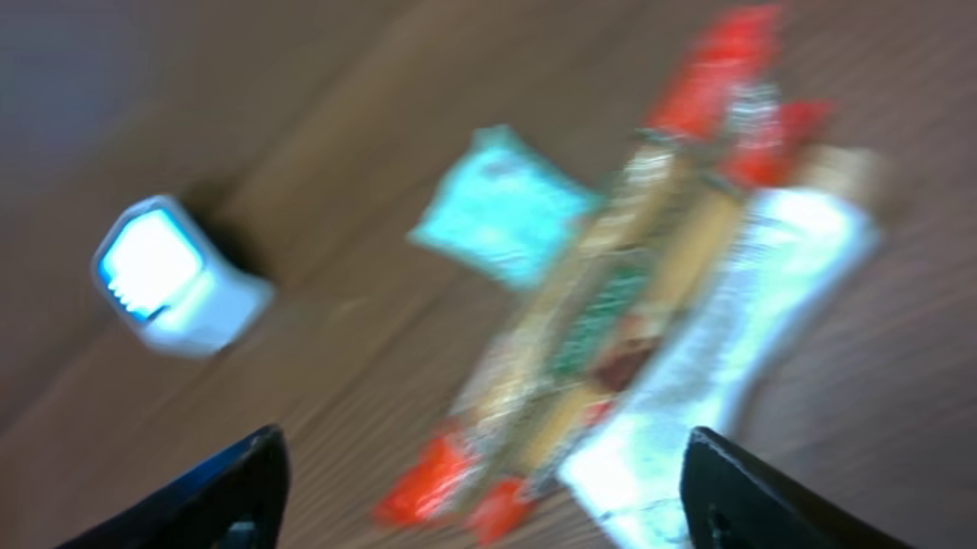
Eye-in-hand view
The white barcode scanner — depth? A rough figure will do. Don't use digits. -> Four hundred twenty millimetres.
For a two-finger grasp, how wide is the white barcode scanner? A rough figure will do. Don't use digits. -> One hundred millimetres.
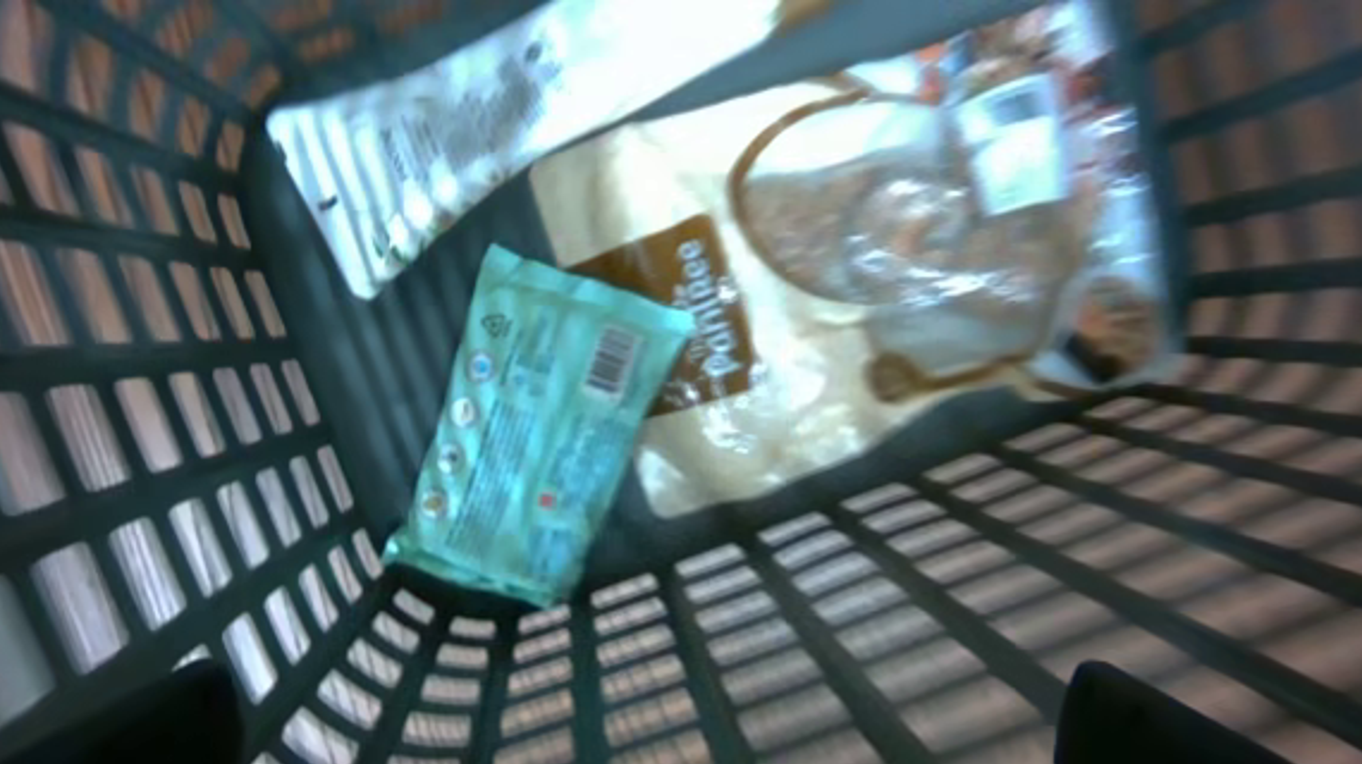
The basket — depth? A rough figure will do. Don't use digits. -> Two hundred eight millimetres.
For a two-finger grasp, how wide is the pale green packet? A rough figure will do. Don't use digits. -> Seventy-five millimetres.
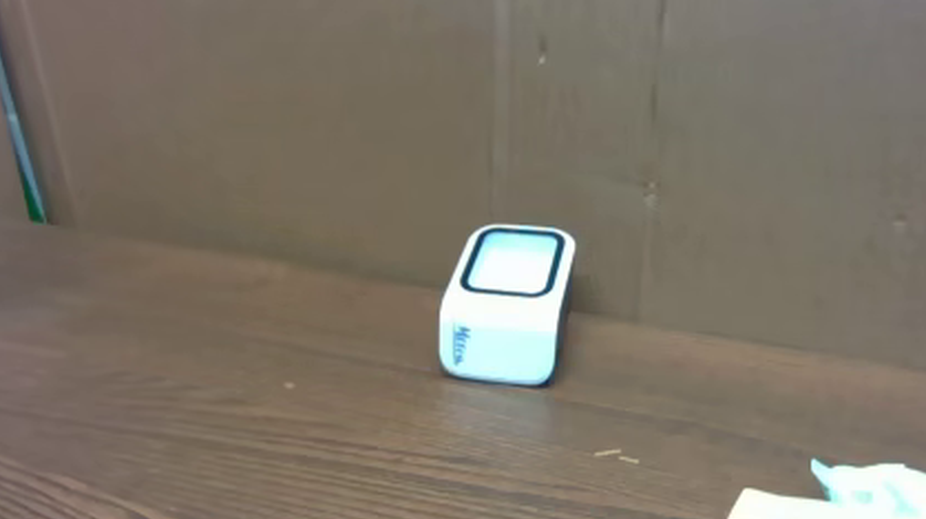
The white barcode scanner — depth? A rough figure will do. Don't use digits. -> Five hundred thirty-six millimetres.
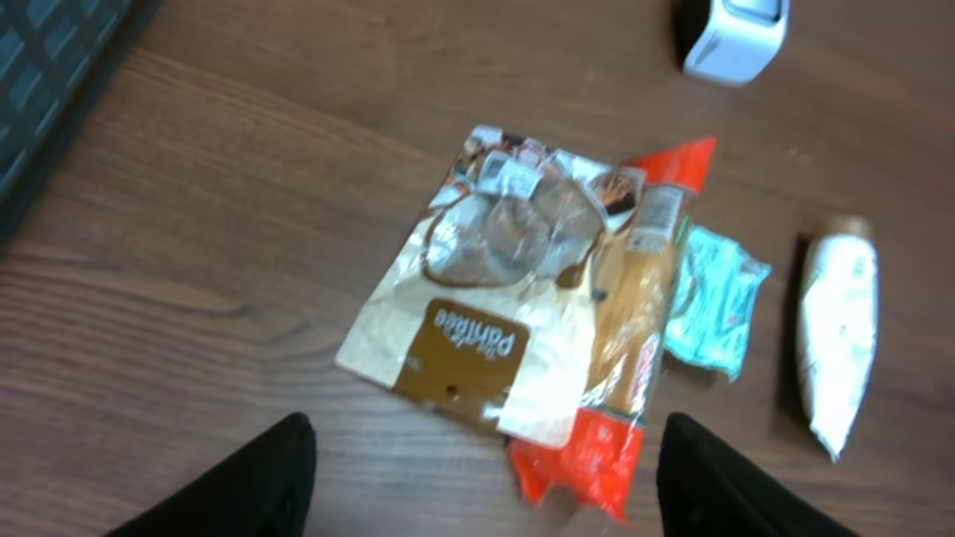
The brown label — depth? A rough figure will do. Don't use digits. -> Three hundred six millimetres.
